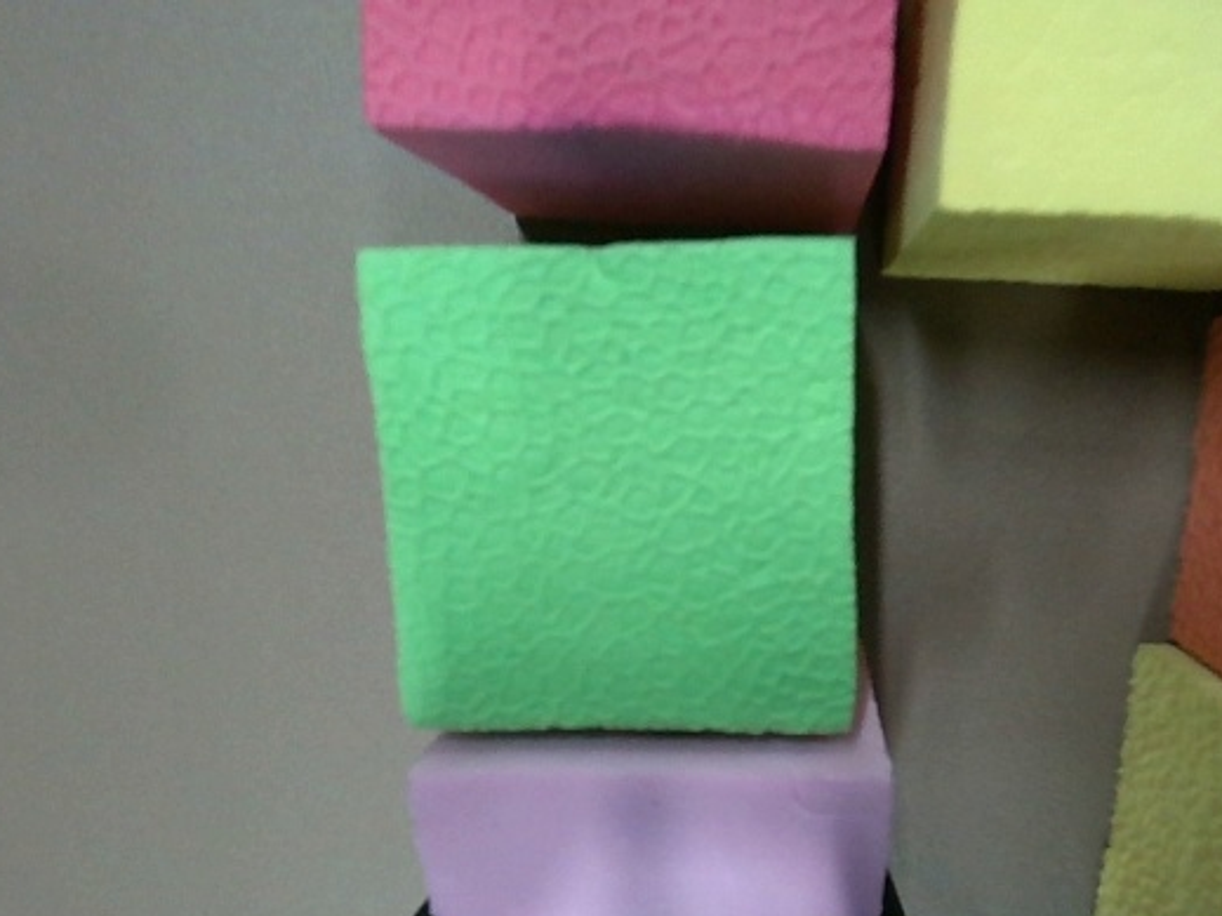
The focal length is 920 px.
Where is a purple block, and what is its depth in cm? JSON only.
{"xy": [658, 905], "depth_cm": 11.8}
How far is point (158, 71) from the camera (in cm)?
15.8
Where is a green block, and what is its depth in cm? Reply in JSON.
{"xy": [615, 425], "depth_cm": 10.7}
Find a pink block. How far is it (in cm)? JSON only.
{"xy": [620, 111], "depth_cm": 10.2}
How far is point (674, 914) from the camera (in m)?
0.12
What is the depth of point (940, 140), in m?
0.10
